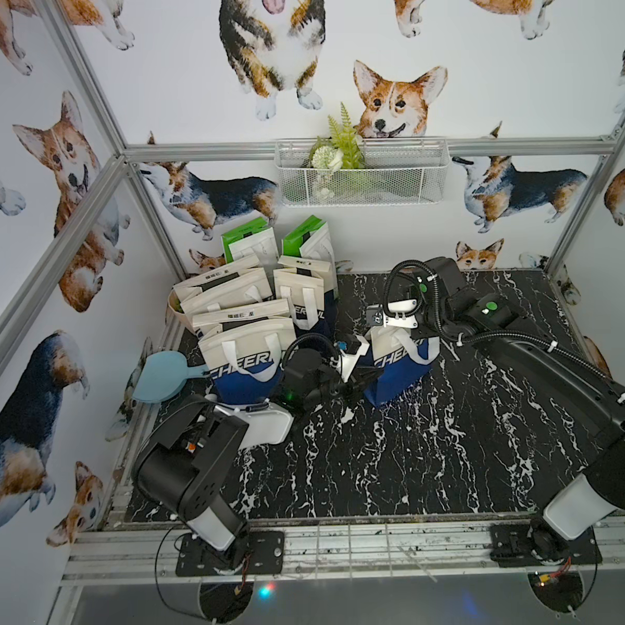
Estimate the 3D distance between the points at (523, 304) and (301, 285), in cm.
69.1
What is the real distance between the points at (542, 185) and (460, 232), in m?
0.248
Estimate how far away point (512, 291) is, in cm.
119.6
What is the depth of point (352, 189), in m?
0.895
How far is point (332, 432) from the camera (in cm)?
91.2
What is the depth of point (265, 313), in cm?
80.3
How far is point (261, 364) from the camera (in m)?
0.851
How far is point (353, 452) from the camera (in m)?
0.883
